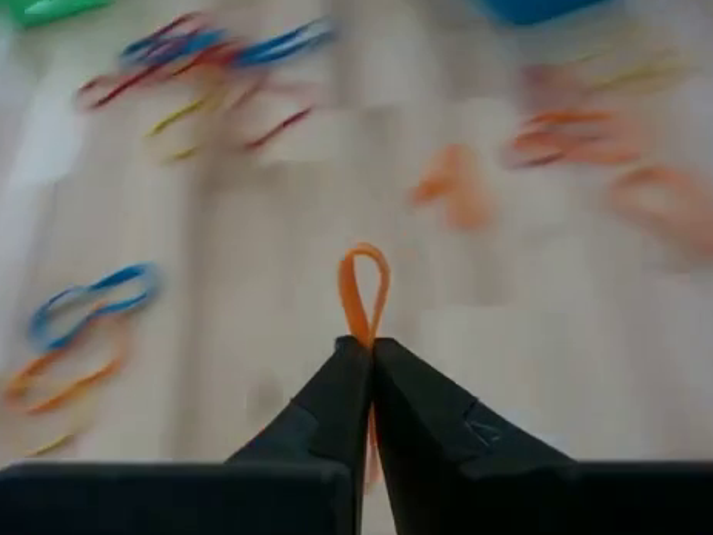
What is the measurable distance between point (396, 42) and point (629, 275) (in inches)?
9.09

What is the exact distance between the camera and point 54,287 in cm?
27.8

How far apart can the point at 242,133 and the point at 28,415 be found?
211 mm

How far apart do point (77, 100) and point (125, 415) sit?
244mm

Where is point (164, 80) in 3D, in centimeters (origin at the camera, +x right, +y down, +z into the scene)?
(-14.3, -13.8, 36.2)

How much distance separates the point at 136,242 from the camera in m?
0.293

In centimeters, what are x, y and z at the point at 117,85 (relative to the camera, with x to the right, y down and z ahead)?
(-17.9, -13.6, 36.1)

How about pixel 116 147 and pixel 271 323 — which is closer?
pixel 271 323

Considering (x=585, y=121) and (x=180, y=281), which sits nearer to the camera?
(x=180, y=281)

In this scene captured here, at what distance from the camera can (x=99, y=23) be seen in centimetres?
39.8

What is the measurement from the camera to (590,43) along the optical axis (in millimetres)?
371

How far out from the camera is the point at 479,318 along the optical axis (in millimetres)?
266

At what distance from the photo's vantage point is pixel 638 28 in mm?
378

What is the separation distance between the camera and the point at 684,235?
0.290 meters

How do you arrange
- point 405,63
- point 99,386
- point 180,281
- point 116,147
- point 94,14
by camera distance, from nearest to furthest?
point 99,386, point 180,281, point 116,147, point 405,63, point 94,14

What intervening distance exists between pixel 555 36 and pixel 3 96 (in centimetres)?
41.4

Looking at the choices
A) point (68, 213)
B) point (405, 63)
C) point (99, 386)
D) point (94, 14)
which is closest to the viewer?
point (99, 386)

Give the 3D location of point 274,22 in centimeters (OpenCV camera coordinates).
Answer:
(-6.5, -19.4, 39.2)

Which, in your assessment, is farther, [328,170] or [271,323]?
[328,170]

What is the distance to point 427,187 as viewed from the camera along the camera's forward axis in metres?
0.309

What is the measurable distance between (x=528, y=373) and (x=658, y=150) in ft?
0.576

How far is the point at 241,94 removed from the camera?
352mm

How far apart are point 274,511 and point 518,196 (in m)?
0.294
